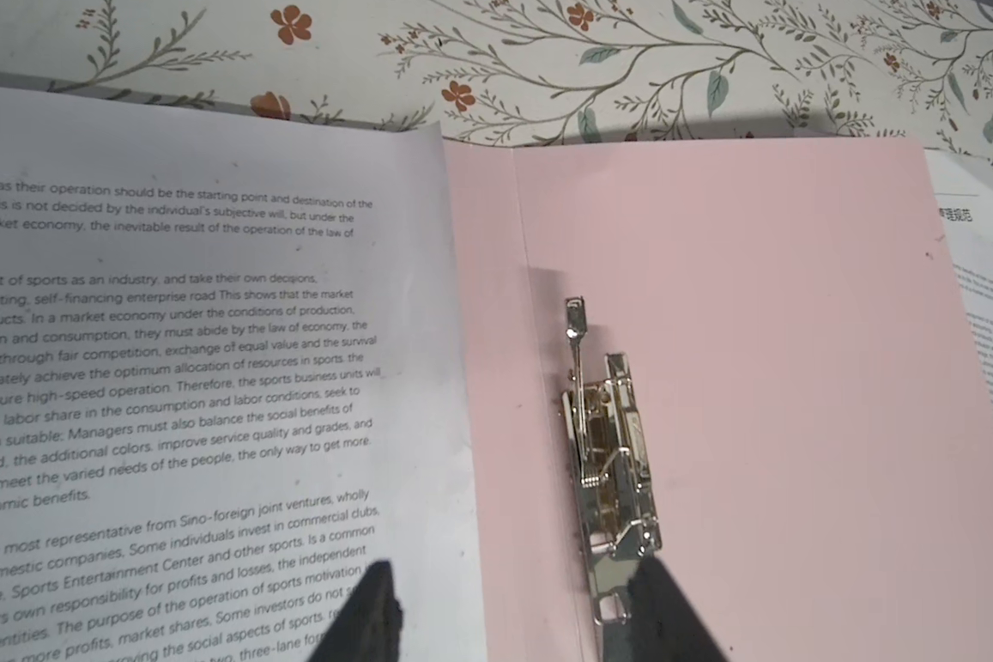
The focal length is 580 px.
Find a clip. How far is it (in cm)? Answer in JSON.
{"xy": [600, 406], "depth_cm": 23.6}
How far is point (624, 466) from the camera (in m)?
0.229
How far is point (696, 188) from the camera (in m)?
0.291
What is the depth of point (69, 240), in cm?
18.8
